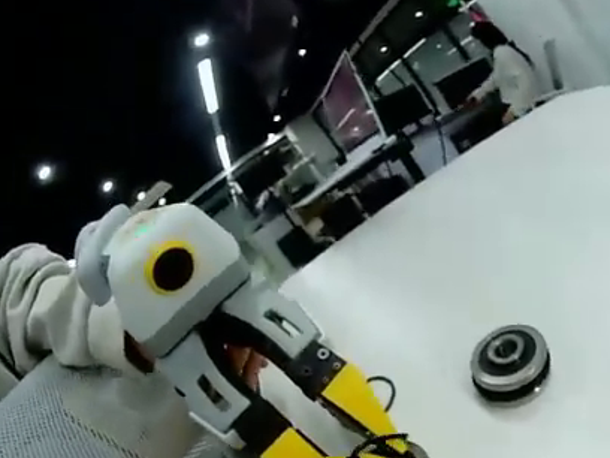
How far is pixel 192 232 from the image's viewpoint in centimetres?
15.5

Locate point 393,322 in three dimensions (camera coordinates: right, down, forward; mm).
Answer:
(79, 82, 264)

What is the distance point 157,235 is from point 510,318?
21.8 centimetres

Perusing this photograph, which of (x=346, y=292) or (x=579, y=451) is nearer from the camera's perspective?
(x=579, y=451)

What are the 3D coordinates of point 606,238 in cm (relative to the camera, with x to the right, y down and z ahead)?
(22.7, -0.8, 16.2)

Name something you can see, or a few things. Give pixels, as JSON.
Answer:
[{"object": "rubber ring", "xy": [383, 439]}]

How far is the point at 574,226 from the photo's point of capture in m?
0.204

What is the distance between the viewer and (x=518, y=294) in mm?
187

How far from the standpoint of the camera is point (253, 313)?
170mm

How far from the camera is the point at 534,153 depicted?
1.464ft

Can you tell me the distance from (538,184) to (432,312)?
0.248 m

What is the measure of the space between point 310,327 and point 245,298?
4.4 centimetres

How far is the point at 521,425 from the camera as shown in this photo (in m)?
0.100

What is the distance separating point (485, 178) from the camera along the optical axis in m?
0.483

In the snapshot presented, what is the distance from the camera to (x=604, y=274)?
0.453ft

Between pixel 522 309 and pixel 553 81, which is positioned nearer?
pixel 522 309

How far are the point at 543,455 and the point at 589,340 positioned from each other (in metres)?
0.073

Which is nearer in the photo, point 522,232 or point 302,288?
point 522,232
